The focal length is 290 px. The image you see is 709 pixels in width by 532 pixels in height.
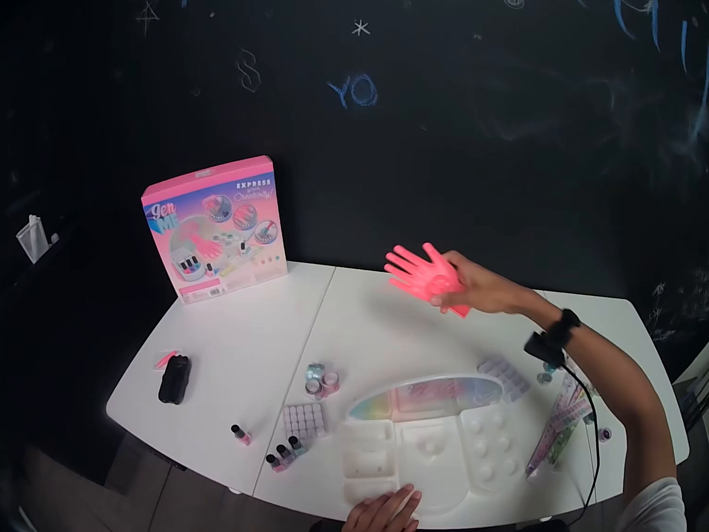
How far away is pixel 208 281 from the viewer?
645mm

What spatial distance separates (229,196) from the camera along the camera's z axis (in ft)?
1.856

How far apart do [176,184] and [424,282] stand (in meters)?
0.540

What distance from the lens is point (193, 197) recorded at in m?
0.528

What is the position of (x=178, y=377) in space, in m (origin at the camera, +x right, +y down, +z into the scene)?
(-0.353, 0.220, 0.466)

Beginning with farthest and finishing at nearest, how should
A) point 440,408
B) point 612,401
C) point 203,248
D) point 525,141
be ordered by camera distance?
1. point 203,248
2. point 525,141
3. point 440,408
4. point 612,401

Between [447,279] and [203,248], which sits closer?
[447,279]

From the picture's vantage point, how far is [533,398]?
0.433m

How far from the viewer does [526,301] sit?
1.137 feet

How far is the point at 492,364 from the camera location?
0.510 m

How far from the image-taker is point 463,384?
0.439m

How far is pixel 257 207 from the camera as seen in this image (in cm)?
61.2

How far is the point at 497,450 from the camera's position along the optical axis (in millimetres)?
340

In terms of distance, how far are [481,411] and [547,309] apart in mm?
202

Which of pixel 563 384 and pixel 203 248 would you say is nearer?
pixel 563 384

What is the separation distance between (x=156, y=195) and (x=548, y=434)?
906mm

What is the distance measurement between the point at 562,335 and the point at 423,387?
243 mm

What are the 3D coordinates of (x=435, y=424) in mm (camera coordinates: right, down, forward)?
(126, 253, 397)

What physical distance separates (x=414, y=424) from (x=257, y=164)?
58.1 cm

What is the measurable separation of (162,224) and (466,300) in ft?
1.999

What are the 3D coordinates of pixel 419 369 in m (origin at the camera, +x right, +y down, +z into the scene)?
(0.123, 0.198, 0.516)

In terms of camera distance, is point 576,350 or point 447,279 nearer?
point 576,350

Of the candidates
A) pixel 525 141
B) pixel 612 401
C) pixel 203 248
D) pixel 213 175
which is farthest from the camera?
pixel 203 248
